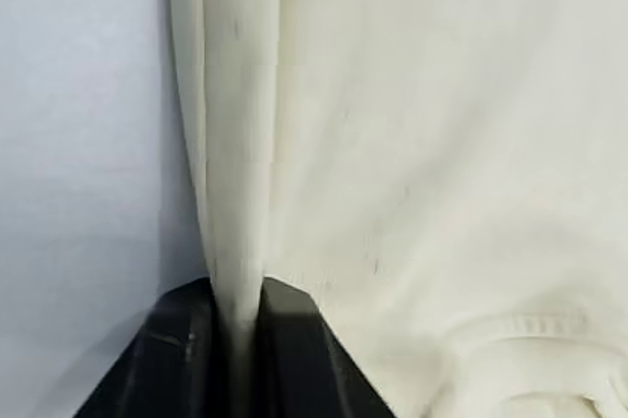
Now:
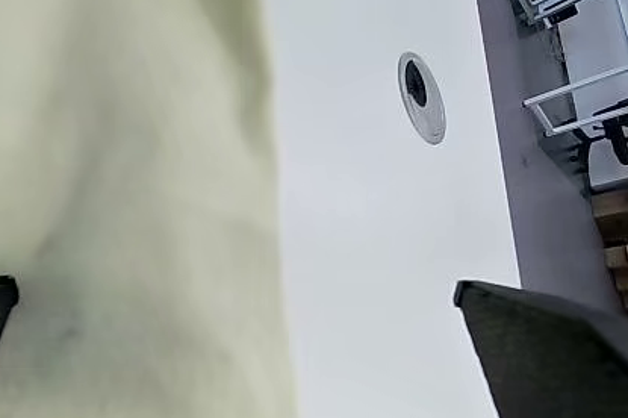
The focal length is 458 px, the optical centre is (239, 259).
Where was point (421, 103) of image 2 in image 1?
out of view
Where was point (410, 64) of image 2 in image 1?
out of view
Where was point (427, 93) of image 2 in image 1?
out of view
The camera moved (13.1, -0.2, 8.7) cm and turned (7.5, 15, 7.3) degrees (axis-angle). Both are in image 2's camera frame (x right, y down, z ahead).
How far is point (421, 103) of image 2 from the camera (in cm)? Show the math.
In image 1: out of view, so can't triangulate
Depth ~ 27.9 cm
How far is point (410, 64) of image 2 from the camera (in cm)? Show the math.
In image 1: out of view, so can't triangulate
Depth ~ 27.9 cm
